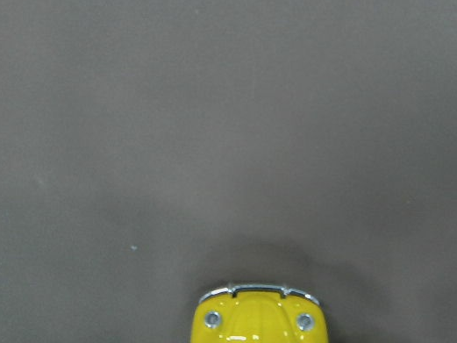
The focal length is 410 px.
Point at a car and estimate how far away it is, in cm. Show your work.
Pixel: (252, 311)
Edges: (195, 313), (323, 313)
Size in pixels = 323 - 195 = 128 px
Actual size ≈ 4.5 cm
Distance = focal length × actual size / size in pixels = 410 × 4.5 / 128 = 14.4 cm
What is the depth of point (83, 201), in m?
0.158
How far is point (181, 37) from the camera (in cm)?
15.0
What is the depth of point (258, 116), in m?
0.152
